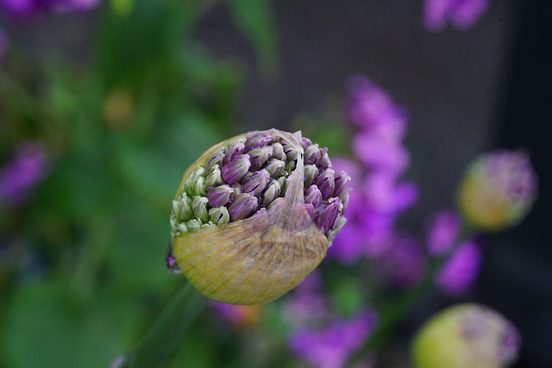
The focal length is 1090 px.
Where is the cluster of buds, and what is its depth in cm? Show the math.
Location: (257, 214)
Opposite edges: (172, 269), (328, 159)
Size in the image = √((328 - 172)² + (269 - 159)²) = 191 px
Physical size ≈ 4.0 cm
Distance from the camera = focal length · physical size / size in the image = 1090 · 4.0 / 191 = 22.8 cm
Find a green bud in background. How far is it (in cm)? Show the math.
Location: (497, 190)
Opposite edges: (469, 224), (526, 154)
Size in the image = √((526 - 469)² + (224 - 154)²) = 90 px
Physical size ≈ 3.0 cm
Distance from the camera = focal length · physical size / size in the image = 1090 · 3.0 / 90 = 36.3 cm
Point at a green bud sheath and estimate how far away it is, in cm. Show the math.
Location: (255, 241)
Opposite edges: (200, 290), (304, 195)
Size in the image = √((304 - 200)² + (290 - 195)²) = 141 px
Physical size ≈ 3.0 cm
Distance from the camera = focal length · physical size / size in the image = 1090 · 3.0 / 141 = 23.2 cm
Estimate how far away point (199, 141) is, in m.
0.482
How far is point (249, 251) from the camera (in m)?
0.229
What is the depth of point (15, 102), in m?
0.526
